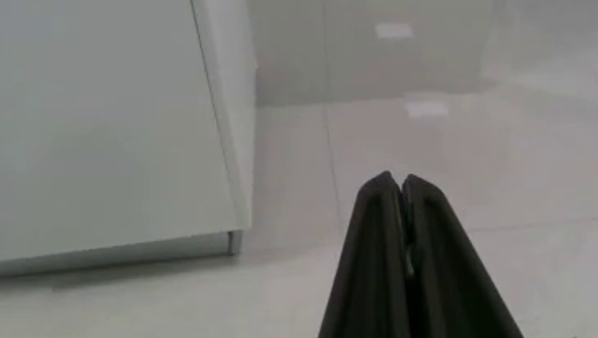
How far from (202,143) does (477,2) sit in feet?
2.772

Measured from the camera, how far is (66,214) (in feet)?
2.827

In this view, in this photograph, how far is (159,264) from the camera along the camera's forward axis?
3.239 ft

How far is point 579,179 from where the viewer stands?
1.052 metres

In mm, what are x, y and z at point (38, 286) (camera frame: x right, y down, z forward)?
(-449, 207, 980)

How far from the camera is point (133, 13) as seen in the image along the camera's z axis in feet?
2.233

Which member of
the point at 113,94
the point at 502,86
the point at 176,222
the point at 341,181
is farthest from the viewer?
the point at 502,86

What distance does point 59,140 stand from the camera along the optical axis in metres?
0.782

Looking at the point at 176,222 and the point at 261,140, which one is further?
the point at 261,140

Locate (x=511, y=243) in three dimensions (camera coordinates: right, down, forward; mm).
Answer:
(393, 137, 941)

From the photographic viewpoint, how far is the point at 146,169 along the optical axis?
32.03 inches

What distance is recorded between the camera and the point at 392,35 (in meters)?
1.342

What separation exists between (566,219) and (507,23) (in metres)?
0.826

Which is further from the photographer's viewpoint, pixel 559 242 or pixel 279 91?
pixel 279 91

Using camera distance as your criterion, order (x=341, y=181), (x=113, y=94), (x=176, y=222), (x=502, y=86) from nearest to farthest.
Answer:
1. (x=113, y=94)
2. (x=176, y=222)
3. (x=341, y=181)
4. (x=502, y=86)

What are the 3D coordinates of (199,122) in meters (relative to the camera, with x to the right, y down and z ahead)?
(-0.135, -0.063, 0.769)

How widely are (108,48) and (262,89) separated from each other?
73.9 centimetres

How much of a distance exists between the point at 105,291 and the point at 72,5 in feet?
1.623

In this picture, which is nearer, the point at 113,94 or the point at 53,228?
the point at 113,94

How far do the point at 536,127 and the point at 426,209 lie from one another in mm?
1220

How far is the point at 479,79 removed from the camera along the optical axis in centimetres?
138.4

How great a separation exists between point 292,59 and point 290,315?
72.0 cm

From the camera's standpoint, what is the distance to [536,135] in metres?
1.171
